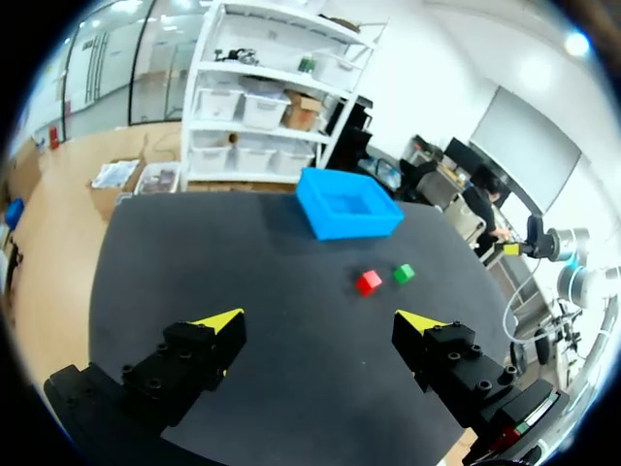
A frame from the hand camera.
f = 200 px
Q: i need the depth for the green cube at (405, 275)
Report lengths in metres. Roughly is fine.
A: 0.40 metres
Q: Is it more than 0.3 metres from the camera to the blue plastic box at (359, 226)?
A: yes
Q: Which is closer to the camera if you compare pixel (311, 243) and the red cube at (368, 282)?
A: the red cube at (368, 282)
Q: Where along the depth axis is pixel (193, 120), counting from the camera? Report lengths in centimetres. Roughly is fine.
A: 97 centimetres
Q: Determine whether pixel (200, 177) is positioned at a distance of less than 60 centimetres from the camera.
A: no
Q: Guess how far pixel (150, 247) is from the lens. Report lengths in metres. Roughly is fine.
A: 0.24 metres
